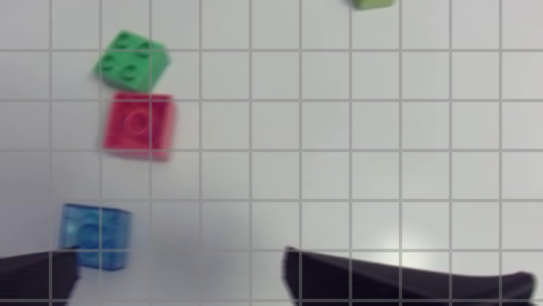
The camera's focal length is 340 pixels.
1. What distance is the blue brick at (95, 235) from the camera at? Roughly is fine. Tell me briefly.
Looks like 0.15 m.
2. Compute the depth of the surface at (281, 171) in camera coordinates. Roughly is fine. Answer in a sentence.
I'd estimate 0.19 m.
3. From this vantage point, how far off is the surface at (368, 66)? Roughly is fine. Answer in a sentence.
It's roughly 0.21 m from the lens.
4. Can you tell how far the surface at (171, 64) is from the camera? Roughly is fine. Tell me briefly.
Depth: 0.20 m.
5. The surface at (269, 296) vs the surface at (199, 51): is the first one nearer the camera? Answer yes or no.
Yes.
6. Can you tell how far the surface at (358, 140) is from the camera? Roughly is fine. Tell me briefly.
Close to 0.20 m.
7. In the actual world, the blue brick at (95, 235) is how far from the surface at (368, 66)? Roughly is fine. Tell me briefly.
Close to 0.19 m.
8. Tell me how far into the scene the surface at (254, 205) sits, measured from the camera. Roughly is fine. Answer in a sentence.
It's 0.18 m away.
